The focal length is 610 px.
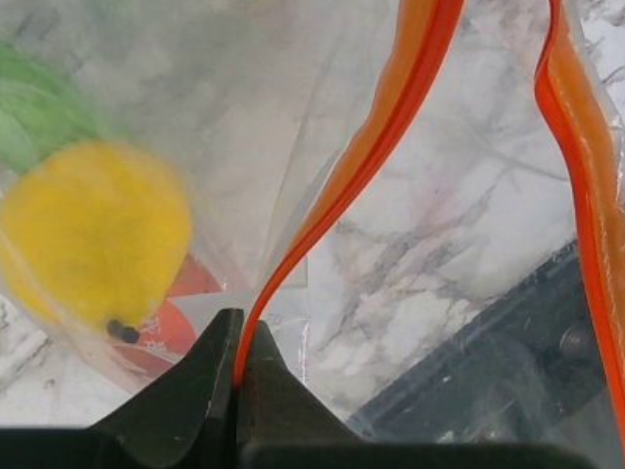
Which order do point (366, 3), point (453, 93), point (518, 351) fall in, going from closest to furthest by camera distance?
point (366, 3)
point (453, 93)
point (518, 351)

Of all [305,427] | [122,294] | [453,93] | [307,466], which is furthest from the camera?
[453,93]

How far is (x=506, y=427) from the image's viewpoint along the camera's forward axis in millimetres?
492

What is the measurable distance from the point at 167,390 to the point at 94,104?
0.224 m

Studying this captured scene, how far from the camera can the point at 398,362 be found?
1.377 ft

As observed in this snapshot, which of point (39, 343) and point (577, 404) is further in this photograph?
point (577, 404)

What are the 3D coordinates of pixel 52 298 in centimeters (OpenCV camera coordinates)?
(-12.9, 3.2, 29.2)

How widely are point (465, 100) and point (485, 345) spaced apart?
182 mm

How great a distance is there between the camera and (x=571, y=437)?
0.537 meters

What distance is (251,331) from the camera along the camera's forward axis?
0.127m

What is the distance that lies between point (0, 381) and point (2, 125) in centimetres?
12.9

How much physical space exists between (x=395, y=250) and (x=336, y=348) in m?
0.073

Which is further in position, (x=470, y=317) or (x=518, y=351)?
(x=518, y=351)

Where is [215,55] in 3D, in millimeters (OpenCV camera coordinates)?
(-49, -89, 304)

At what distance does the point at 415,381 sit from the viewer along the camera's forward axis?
43.3cm

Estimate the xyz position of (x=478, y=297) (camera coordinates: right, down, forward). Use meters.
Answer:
(0.116, 0.045, 0.438)

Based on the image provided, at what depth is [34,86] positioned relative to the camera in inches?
10.54

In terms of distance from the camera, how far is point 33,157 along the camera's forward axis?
0.273m

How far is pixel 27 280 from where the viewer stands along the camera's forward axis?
28.6 cm

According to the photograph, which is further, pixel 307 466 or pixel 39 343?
pixel 39 343

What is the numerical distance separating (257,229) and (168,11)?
0.122 metres

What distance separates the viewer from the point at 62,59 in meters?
0.271
